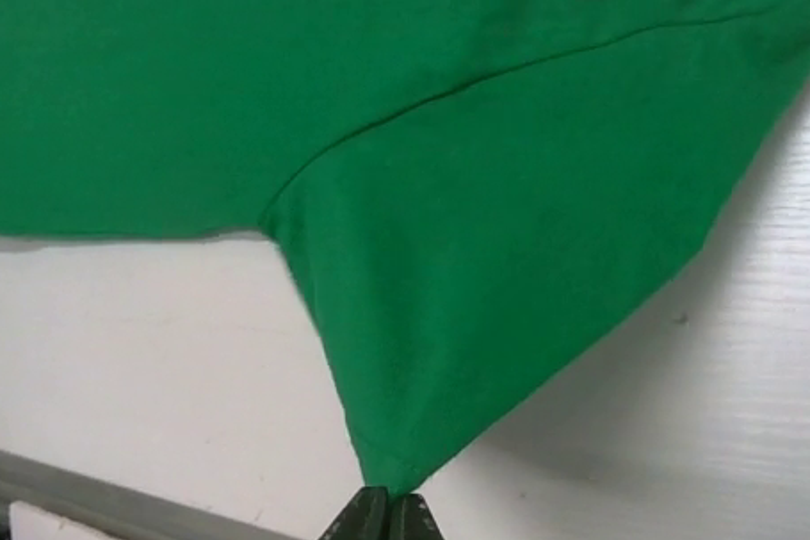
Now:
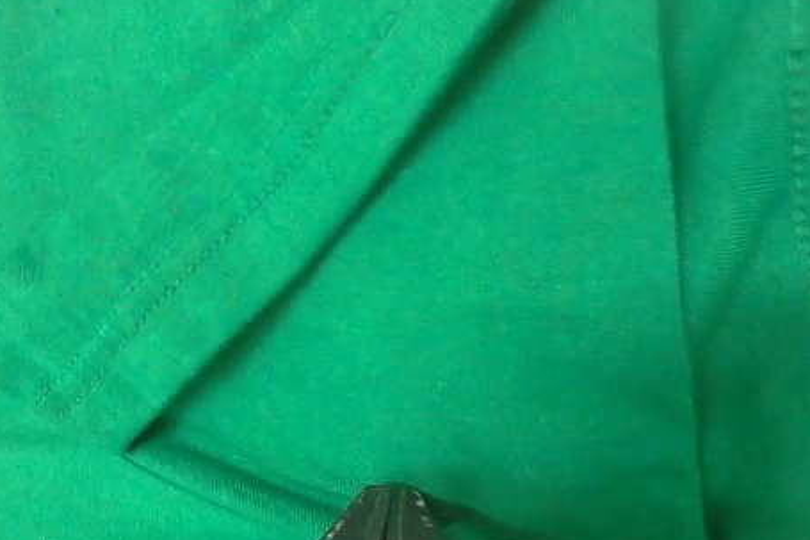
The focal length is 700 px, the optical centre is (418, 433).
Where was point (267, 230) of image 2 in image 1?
out of view
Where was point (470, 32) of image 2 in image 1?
out of view
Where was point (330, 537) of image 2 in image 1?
on the gripper
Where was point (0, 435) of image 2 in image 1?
out of view
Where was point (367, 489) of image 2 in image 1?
moved
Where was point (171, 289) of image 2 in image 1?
out of view
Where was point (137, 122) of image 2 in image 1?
out of view
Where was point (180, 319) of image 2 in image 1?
out of view
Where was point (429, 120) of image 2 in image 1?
out of view
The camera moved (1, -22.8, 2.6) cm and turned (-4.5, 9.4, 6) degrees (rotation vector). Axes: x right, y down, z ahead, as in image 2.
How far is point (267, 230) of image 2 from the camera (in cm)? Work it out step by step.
Match in image 1: out of view, so can't triangulate
Depth by eye ≈ 13.6 cm
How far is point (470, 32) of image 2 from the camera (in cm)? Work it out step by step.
Match in image 1: out of view, so can't triangulate
Depth by eye ≈ 11.3 cm
